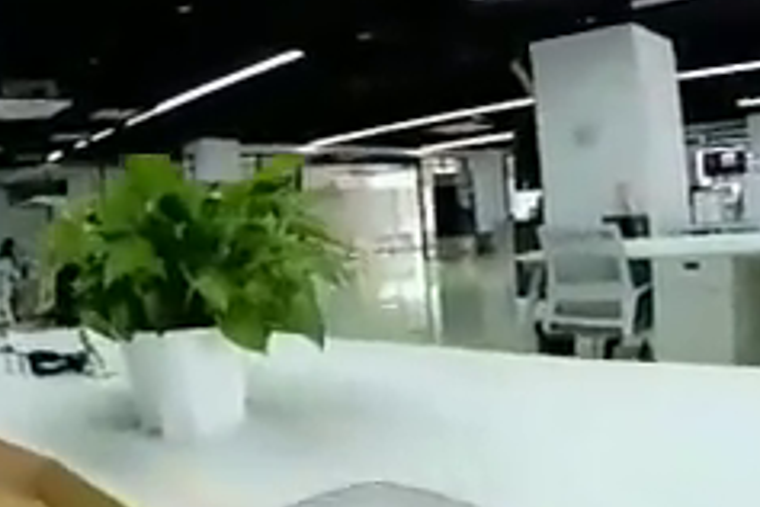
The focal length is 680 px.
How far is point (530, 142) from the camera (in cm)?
573.2
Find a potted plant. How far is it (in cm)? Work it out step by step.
Pixel: (187, 271)
Edge pixels: (131, 157), (258, 350)
Apparent size = √((258 - 131)² + (350 - 157)²) = 231 px
Real size ≈ 25.4 cm
Depth = focal length · real size / apparent size = 680 · 25.4 / 231 = 74.8 cm
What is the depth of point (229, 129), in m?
5.798
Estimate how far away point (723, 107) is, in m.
5.705
